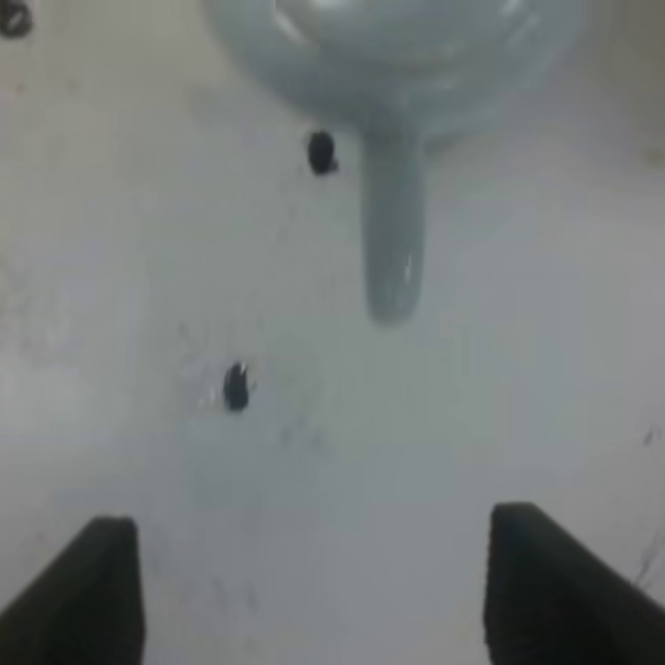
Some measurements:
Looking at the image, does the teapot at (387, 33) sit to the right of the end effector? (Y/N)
Y.
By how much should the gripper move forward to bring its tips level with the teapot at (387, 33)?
11.0 centimeters.
